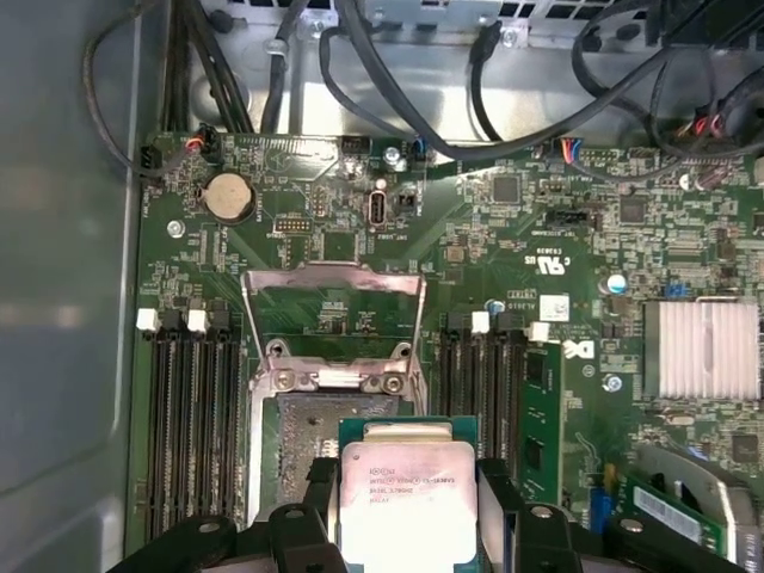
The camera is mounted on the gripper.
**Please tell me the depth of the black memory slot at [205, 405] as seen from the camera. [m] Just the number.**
0.203

